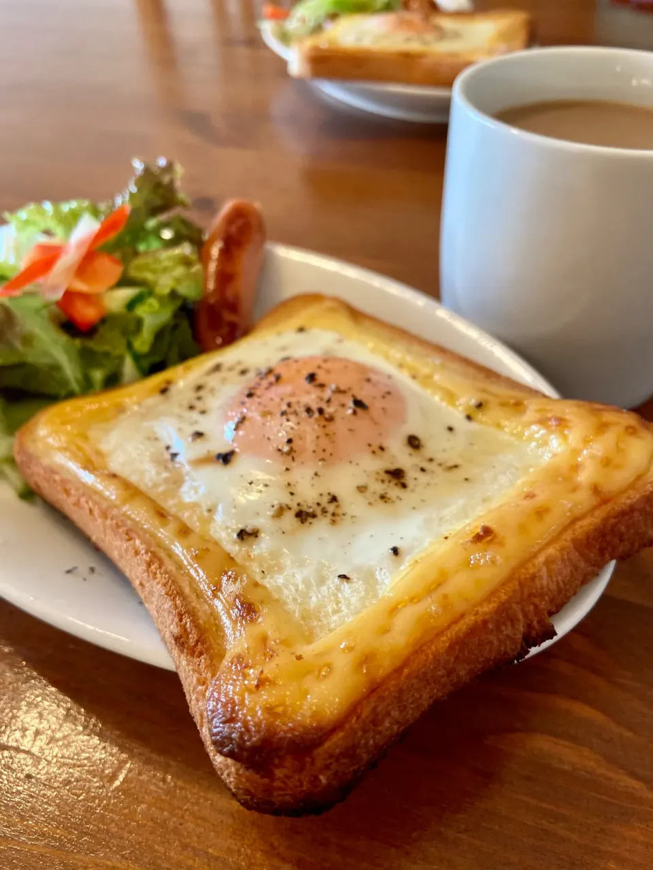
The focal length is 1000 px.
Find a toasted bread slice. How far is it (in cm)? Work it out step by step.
Location: (408, 46)
Endpoints: (288, 60), (528, 32)
Apparent size = sqrt((528 - 288)^2 + (60 - 32)^2) = 242 px
Real size ≈ 13.0 cm
Distance = focal length * real size / apparent size = 1000 * 13.0 / 242 = 53.7 cm
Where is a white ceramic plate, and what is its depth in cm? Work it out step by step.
Location: (378, 94)
Endpoints: (261, 35), (447, 118)
Apparent size = sqrt((447 - 261)^2 + (118 - 35)^2) = 204 px
Real size ≈ 10.5 cm
Distance = focal length * real size / apparent size = 1000 * 10.5 / 204 = 51.5 cm
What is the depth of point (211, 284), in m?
0.385
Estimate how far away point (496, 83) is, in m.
0.354
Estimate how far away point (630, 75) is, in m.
0.355
